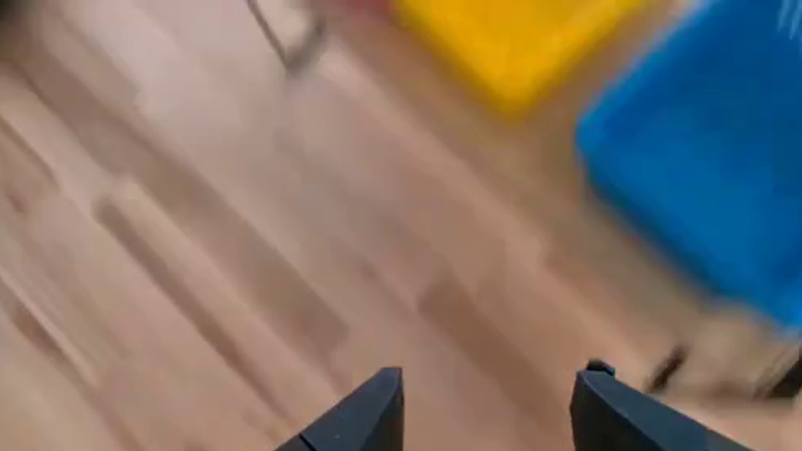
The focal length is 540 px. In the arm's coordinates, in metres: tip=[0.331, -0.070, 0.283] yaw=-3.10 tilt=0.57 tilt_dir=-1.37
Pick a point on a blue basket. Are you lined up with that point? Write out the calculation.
Blue basket: at (776, 164)
Spot straight below the gripper: (496, 402)
Offset right in the image ≈ 0.204 m
Offset up in the image ≈ 0.169 m
Image right, in the arm's axes = (cos(yaw), sin(yaw)) = (cos(-3.10), sin(-3.10)) = (-0.999, -0.042)
Image up, in the arm's axes = (-sin(yaw), cos(yaw)) = (0.042, -0.999)
Move = offset right × image right + offset up × image up = 0.204 × (-0.999, -0.042) + 0.169 × (0.042, -0.999) = (-0.197, -0.177) m
Goal = tip + move = (0.331, -0.070) + (-0.197, -0.177) = (0.134, -0.247) m
Length of the move = √((-0.197)² + (-0.177)²) = 0.265 m
Lined up (within 0.02 m)? 0.265 ≥ 0.02, so no
